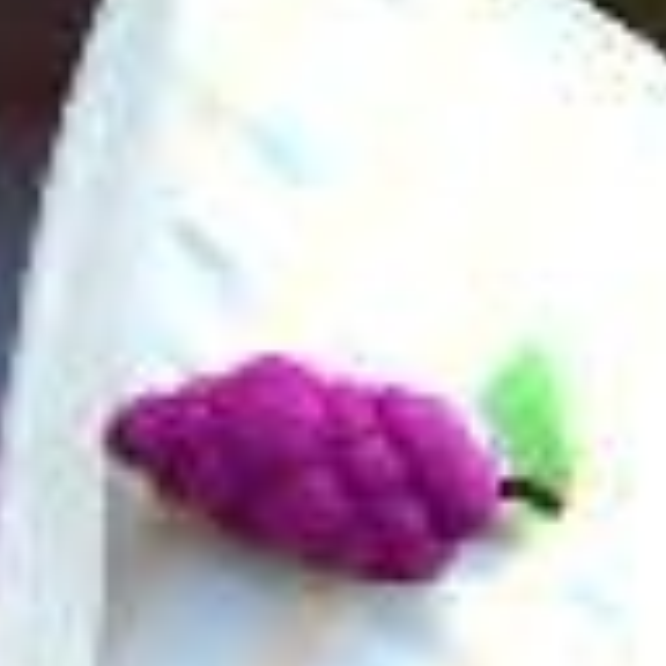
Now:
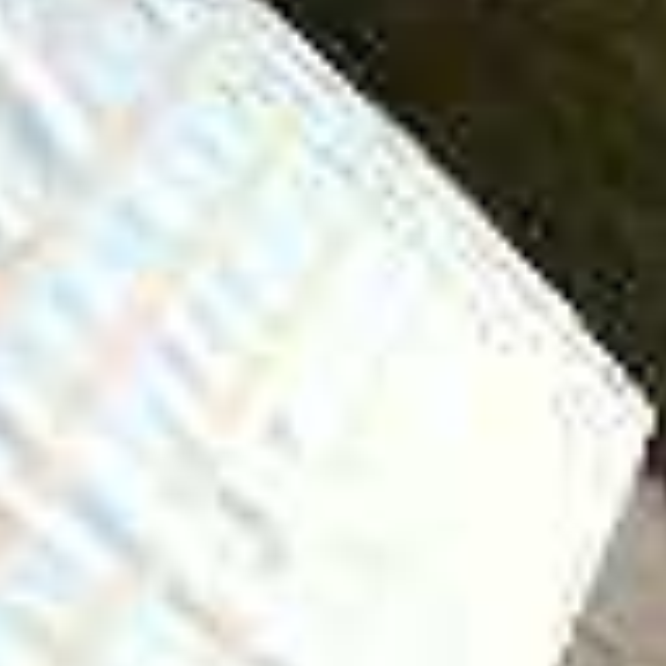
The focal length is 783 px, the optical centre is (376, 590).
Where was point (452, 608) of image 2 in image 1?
out of view
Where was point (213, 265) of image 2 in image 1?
[519, 288]
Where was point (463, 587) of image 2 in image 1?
out of view
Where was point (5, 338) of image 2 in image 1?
hidden
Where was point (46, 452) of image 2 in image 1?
hidden
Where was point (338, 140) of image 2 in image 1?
[640, 112]
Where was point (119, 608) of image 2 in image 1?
out of view
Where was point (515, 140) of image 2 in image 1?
out of view
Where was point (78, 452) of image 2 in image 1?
hidden
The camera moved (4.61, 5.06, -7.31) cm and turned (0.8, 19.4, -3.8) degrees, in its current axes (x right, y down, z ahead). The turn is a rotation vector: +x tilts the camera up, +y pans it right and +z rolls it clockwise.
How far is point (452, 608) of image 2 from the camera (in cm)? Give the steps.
In image 1: out of view, so can't triangulate
Depth ~ 48.3 cm
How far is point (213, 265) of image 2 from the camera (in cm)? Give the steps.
In image 1: (519, 288)
Lens distortion: too large to triangulate
Depth ~ 38.2 cm
